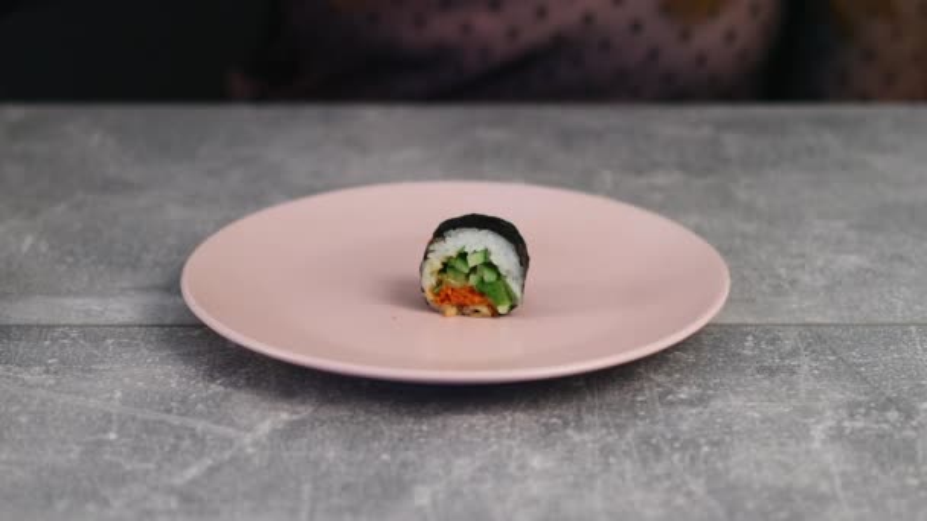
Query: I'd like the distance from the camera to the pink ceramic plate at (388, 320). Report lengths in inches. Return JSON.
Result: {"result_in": 27.5}
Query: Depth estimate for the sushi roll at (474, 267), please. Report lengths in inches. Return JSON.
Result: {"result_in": 27.6}
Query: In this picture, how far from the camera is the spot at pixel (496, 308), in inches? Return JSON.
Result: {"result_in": 27.6}
